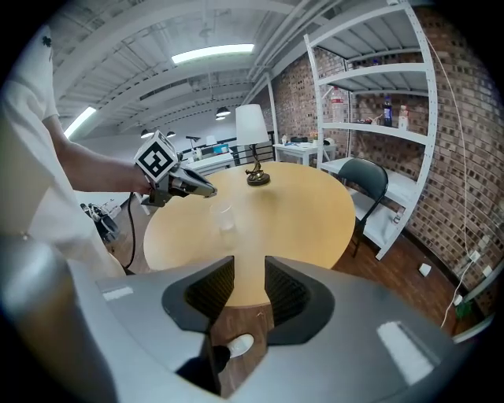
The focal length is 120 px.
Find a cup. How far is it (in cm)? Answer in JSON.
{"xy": [224, 213], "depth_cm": 33.2}
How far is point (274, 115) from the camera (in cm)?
274.6
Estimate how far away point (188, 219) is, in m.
0.454
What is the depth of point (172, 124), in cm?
496.2
